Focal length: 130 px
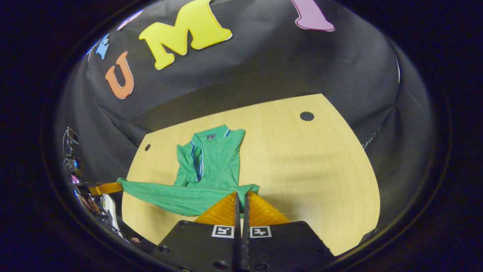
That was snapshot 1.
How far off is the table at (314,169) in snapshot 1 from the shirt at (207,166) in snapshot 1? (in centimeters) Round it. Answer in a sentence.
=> The distance of the shirt at (207,166) in snapshot 1 from the table at (314,169) in snapshot 1 is about 32 centimetres.
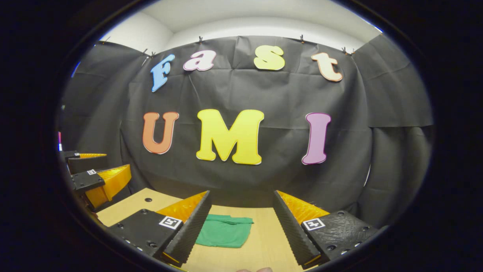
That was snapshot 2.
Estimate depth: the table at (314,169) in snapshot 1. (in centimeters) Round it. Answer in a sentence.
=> The image puts the table at (314,169) in snapshot 1 at a depth of 29 centimetres.
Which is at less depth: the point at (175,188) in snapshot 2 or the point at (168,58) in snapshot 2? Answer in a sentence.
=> Between the point at (175,188) in snapshot 2 and the point at (168,58) in snapshot 2, the one that comes first in depth is the point at (175,188) in snapshot 2.
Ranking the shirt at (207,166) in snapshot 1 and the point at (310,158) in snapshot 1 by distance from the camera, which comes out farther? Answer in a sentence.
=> Measured from the camera, the farther of the shirt at (207,166) in snapshot 1 and the point at (310,158) in snapshot 1 is the shirt at (207,166) in snapshot 1.
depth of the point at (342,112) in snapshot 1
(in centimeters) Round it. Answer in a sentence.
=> From the lens, the point at (342,112) in snapshot 1 is about 46 centimetres away.
